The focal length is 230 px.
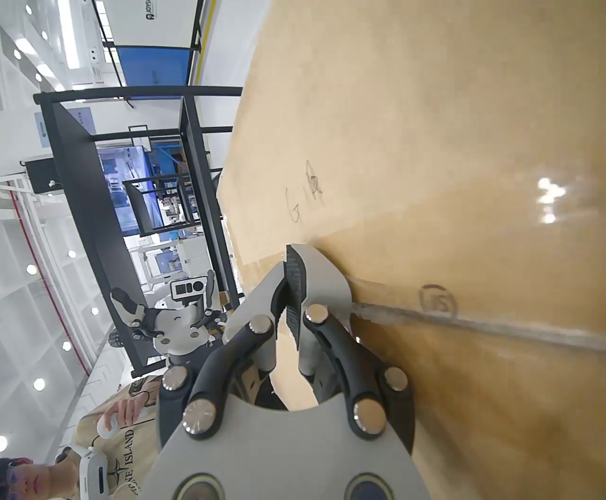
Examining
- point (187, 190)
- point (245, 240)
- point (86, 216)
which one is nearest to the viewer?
point (245, 240)

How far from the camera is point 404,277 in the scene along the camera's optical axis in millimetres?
74

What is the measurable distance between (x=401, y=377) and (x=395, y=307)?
0.90 inches

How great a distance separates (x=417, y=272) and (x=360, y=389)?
0.122ft

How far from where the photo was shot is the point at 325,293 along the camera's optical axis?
92 millimetres

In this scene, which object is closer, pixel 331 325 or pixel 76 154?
pixel 331 325

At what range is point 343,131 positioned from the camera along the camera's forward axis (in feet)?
0.26

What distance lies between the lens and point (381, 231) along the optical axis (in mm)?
77

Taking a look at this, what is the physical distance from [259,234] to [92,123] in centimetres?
395.3

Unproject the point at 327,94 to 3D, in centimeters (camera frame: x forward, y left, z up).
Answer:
(7.9, -1.2, 5.5)

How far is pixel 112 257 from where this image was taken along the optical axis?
0.70m

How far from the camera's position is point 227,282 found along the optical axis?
0.76 m

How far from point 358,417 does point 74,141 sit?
89.1 centimetres

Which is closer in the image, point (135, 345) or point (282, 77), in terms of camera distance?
point (282, 77)

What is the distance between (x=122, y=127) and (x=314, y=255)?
3.98 meters

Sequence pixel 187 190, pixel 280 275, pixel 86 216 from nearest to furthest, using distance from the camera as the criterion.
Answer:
pixel 280 275 → pixel 86 216 → pixel 187 190

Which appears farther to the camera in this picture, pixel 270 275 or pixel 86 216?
pixel 86 216

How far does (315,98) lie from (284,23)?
3.4 centimetres

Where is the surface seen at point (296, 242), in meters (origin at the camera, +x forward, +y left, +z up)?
(0.133, -0.001, 0.003)

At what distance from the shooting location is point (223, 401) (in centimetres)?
6.0

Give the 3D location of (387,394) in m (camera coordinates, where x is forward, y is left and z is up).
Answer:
(0.064, -0.026, -0.041)

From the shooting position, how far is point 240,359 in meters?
0.07

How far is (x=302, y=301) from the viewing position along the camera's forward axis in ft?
0.31
